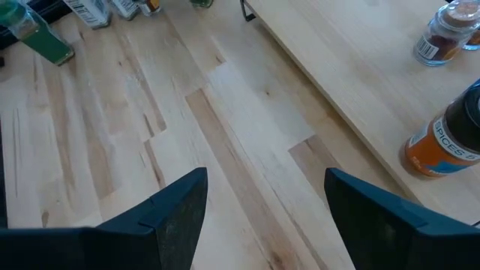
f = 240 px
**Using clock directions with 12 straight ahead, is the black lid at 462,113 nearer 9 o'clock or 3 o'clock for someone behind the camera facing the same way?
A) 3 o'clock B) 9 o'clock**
A)

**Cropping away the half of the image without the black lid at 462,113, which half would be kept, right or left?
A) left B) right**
B)

